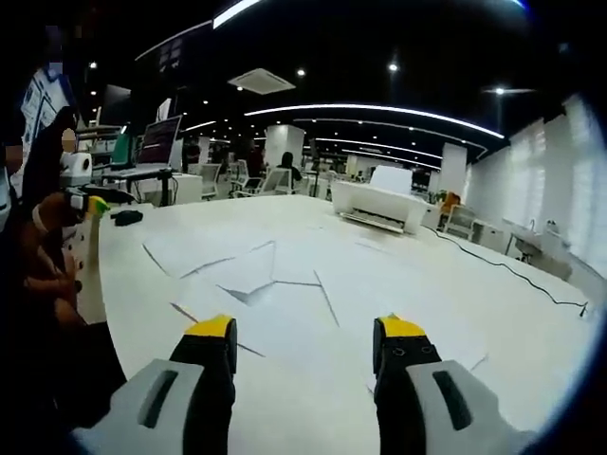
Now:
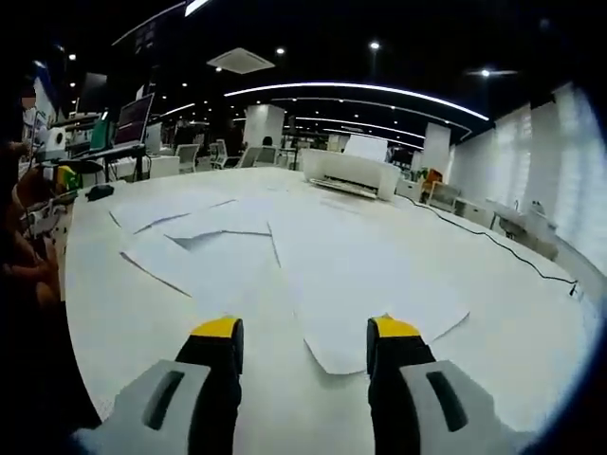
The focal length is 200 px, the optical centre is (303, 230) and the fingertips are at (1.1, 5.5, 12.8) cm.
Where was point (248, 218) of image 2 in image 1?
[293, 264]
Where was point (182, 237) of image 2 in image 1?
[234, 288]
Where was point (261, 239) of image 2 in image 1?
[311, 289]
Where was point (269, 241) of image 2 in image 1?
[321, 292]
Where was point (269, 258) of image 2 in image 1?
[324, 309]
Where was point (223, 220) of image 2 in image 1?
[269, 267]
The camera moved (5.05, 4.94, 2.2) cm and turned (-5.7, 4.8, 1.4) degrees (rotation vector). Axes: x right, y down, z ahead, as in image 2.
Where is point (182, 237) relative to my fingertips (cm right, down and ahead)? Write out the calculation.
In image 1: (234, 288)
Lens distortion: too large to triangulate
Depth by eye ≈ 25.0 cm
Right of the camera ≈ -17.4 cm
Down from the camera ≈ 1.0 cm
Offset = (right, down, depth) - fingertips = (-17.4, 1.0, 25.0) - (1.1, 5.5, 12.8) = (-18.5, -4.5, 12.2) cm
Between the fingers? no
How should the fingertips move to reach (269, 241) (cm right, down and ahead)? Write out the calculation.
In image 1: (321, 292)
Lens distortion: small
Without the rotation = (321, 292) rotated by (5.7, -4.8, -1.4) degrees = (305, 270)
Disparity in x = 305 - 269 = 36 px
Pixels from centre = 305 - 303 = 2 px
Depth = (focal length × move right - pixels from centre × move ahead) / disparity = (200 × 5.05 - 2 × 2.2) / 36 = (1010 - 4.4) / 36 = 1005.6 / 36 = 27.9 cm
Right of the camera = (x - centre x) × depth / focal length = (269 - 303) × 27.9 / 200 = -4.7 cm
Down from the camera = (y - centre y) × depth / focal length = (241 - 230) × 27.9 / 200 = 1.5 cm
Offset = (right, down, depth) - fingertips = (-4.7, 1.5, 27.9) - (1.1, 5.5, 12.8) = (-5.8, -4.0, 15.1) cm
Between the fingers? no
